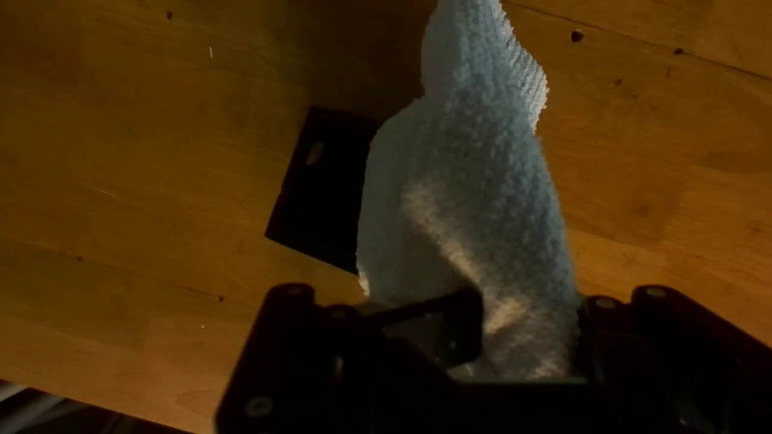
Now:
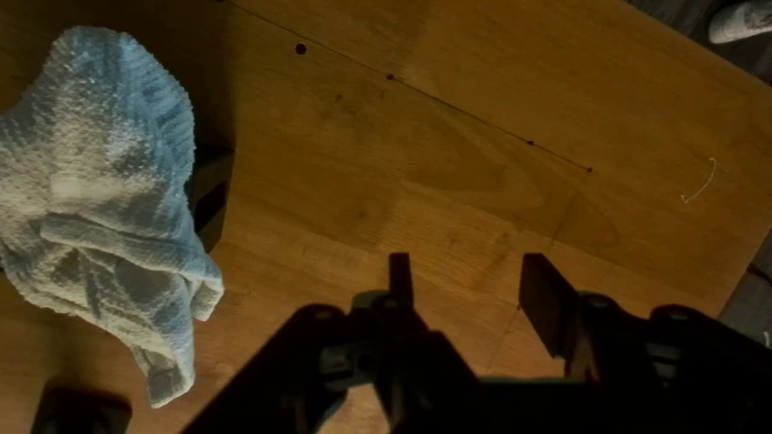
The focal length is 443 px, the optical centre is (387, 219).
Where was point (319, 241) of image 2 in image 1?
[594, 242]
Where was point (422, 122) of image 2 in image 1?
[716, 97]
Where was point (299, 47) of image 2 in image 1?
[574, 35]
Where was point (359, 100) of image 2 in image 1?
[641, 82]
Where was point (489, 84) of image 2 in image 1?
out of view
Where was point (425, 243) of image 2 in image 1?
[718, 236]
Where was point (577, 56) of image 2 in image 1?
out of view
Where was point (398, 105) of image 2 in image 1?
[687, 81]
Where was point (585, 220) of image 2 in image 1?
out of view
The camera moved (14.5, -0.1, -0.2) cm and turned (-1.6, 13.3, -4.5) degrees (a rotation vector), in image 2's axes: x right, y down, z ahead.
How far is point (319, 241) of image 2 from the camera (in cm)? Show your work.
Same point in image 1: (594, 242)
Lens distortion: small
Corrected for the turn = (594, 242) rotated by (1.6, -13.3, 4.5) degrees = (477, 239)
Shift in x = 477 − 319 = 158 px
Pixels from centre = 477 − 387 = 90 px
Depth = (focal length × move right − pixels from centre × move ahead) / shift = (443 × 14.5 − 90 × (-0.2)) / 158 = (6423.5 − (-18)) / 158 = 6441.5 / 158 = 40.8 cm
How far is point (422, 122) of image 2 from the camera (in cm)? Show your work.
Same point in image 1: (716, 97)
Lens distortion: small
Corrected for the turn = (716, 97) rotated by (1.6, -13.3, 4.5) degrees = (587, 120)
Shift in x = 587 − 422 = 165 px
Pixels from centre = 587 − 387 = 200 px
Depth = (focal length × move right − pixels from centre × move ahead) / shift = (443 × 14.5 − 200 × (-0.2)) / 165 = (6423.5 − (-40)) / 165 = 6463.5 / 165 = 39.2 cm
